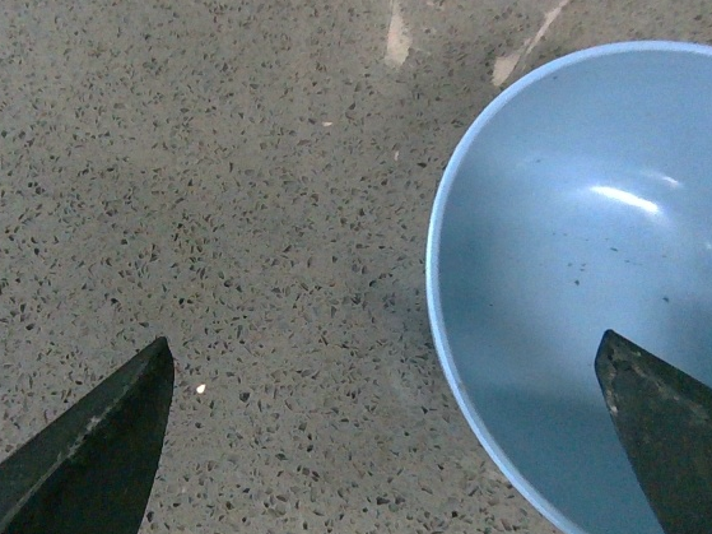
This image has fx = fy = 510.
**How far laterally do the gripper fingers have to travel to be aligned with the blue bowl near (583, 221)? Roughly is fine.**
right by 0.08m

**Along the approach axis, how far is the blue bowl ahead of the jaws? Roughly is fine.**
0.08m

